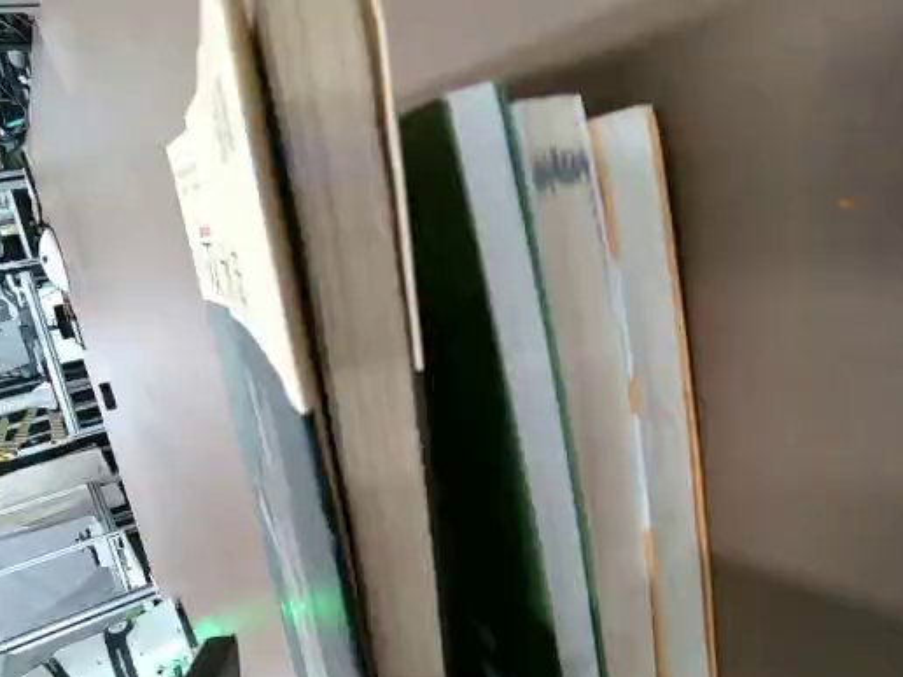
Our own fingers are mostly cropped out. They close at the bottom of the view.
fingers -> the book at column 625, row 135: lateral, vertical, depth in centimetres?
right: 5.2 centimeters / up: 10.9 centimeters / back: 2.5 centimeters
